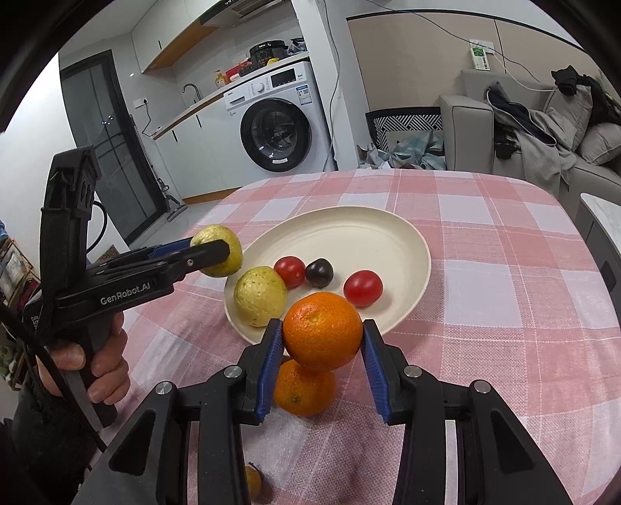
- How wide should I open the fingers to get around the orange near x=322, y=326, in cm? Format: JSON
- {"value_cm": 3.8}
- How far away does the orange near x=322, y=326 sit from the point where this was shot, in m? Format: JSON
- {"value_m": 0.105}
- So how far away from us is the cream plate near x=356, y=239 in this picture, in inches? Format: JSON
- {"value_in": 10.4}
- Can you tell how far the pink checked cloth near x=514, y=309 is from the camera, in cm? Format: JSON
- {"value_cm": 15.3}
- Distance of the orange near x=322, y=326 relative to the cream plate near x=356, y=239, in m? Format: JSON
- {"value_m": 0.173}
